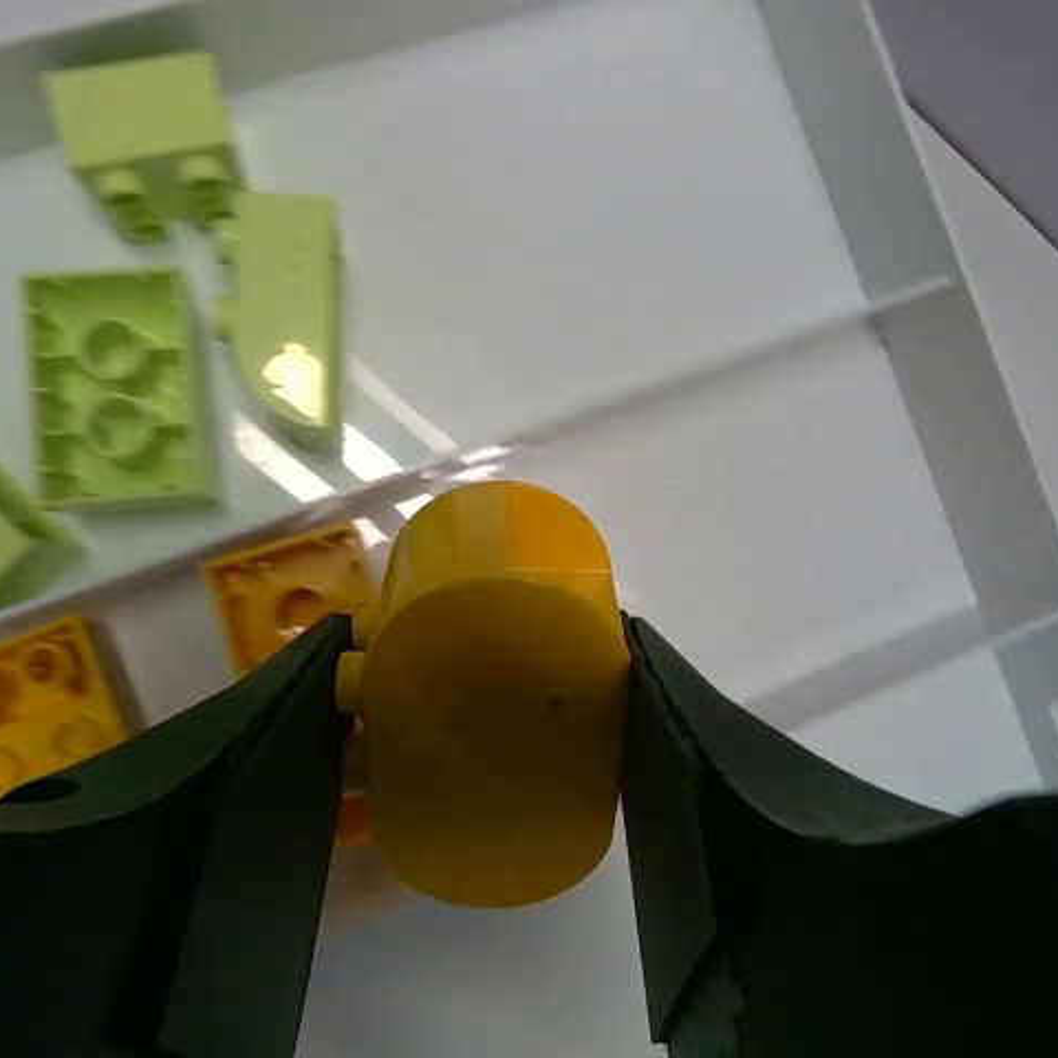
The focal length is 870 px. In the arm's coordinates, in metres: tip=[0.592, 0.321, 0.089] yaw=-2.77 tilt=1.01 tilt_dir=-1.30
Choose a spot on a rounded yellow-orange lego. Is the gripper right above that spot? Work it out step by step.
Rounded yellow-orange lego: at (490, 761)
Spot straight below the gripper: (486, 638)
Offset right in the image ≈ -0.002 m
Offset up in the image ≈ -0.018 m
Image right, in the arm's axes = (cos(yaw), sin(yaw)) = (cos(-2.77), sin(-2.77)) = (-0.932, -0.363)
Image up, in the arm's axes = (-sin(yaw), cos(yaw)) = (0.363, -0.932)
Move = offset right × image right + offset up × image up = -0.002 × (-0.932, -0.363) + (-0.018) × (0.363, -0.932) = (-0.005, 0.018) m
New position = tip + move = (0.592, 0.321) + (-0.005, 0.018) = (0.587, 0.339) m
Length of the move = √((-0.005)² + 0.018²) = 0.019 m
Lined up (within 0.02 m)? 0.019 < 0.02, so yes
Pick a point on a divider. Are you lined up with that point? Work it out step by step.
Divider: at (699, 364)
Spot straight below the gripper: (486, 638)
Offset right in the image ≈ 0.058 m
Offset up in the image ≈ 0.068 m
Image right, in the arm's axes = (cos(yaw), sin(yaw)) = (cos(-2.77), sin(-2.77)) = (-0.932, -0.363)
Image up, in the arm's axes = (-sin(yaw), cos(yaw)) = (0.363, -0.932)
Move = offset right × image right + offset up × image up = 0.058 × (-0.932, -0.363) + 0.068 × (0.363, -0.932) = (-0.029, -0.084) m
New position = tip + move = (0.592, 0.321) + (-0.029, -0.084) = (0.563, 0.237) m
Length of the move = √((-0.029)² + (-0.084)²) = 0.089 m
Lined up (within 0.02 m)? 0.089 ≥ 0.02, so no
